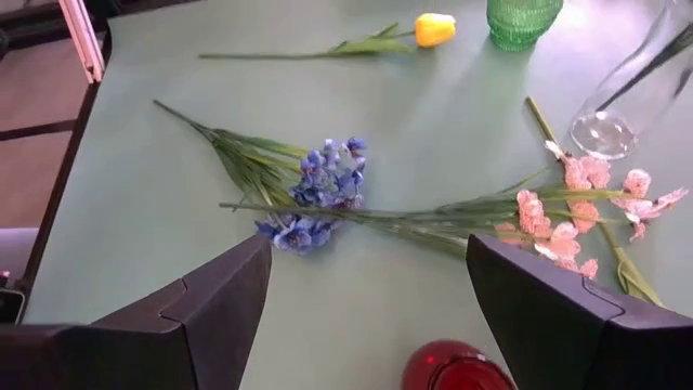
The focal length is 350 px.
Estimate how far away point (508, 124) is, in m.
0.353
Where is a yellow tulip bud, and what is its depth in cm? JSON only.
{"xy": [434, 28], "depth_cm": 39.2}
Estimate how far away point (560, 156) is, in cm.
32.4
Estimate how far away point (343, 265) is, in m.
0.312
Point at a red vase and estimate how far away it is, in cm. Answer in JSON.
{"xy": [448, 366], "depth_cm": 17.6}
